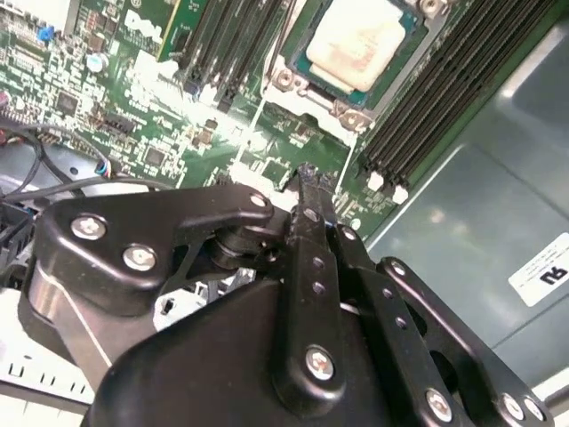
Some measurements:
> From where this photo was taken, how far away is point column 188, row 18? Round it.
Close to 17 cm.
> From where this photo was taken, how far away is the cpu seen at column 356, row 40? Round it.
Close to 19 cm.
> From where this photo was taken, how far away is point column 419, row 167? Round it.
Close to 24 cm.
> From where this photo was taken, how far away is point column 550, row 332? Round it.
Close to 13 cm.
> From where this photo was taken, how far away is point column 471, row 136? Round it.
Close to 22 cm.
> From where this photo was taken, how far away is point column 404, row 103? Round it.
Close to 21 cm.
